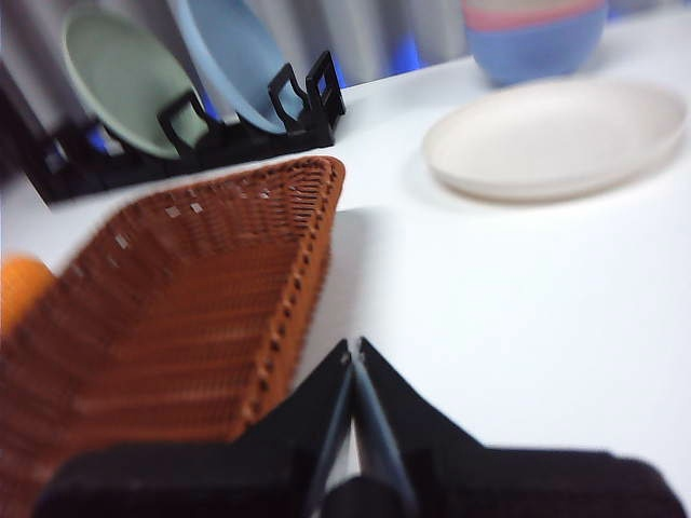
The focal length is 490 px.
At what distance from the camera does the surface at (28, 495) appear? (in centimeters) 25.6 cm
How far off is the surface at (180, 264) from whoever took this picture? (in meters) 0.411 m
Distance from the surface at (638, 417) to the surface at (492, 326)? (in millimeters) 83 mm
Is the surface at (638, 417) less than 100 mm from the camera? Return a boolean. false
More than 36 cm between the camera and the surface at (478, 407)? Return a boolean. false
